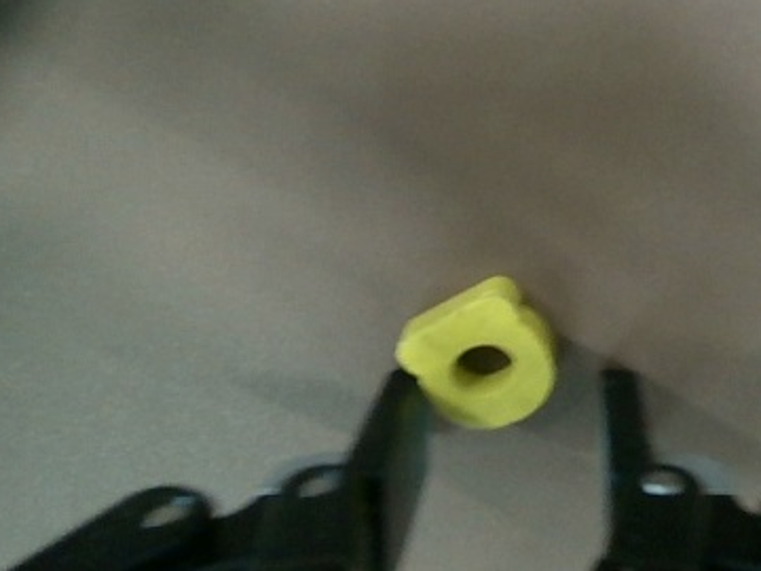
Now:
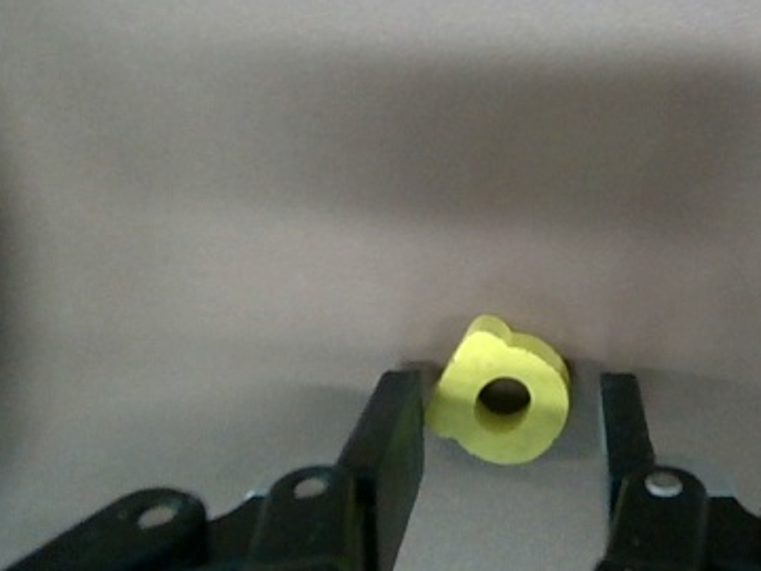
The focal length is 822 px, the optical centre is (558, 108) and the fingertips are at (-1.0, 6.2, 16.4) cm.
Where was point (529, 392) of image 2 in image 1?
[513, 358]
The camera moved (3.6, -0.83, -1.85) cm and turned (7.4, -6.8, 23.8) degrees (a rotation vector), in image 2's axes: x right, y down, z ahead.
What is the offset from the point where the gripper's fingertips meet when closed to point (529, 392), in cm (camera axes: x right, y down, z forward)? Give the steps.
In image 1: (513, 358)
Lens distortion: small
With the camera's turn undone = (513, 358) rotated by (-7.4, 6.8, -23.8) degrees = (742, 455)
Parallax in x = 742 - 529 = 213 px
Pixels from centre = 742 - 558 = 184 px
Depth = (focal length · move right - pixels from centre · move ahead) / parallax = (822 · 3.6 - 184 · (-1.85)) / 213 = (2959.2 - (-340.4)) / 213 = 3299.6 / 213 = 15.5 cm
Right of the camera = (x - centre x) · depth / focal length = (529 - 558) · 15.5 / 822 = -0.5 cm
Down from the camera = (y - centre y) · depth / focal length = (392 - 108) · 15.5 / 822 = 5.4 cm
From the fingertips = (right, down, depth) - fingertips = (-0.5, 5.4, 15.5) - (-1.0, 6.2, 16.4) = (0.5, -0.8, -0.9) cm
Between the fingers? yes
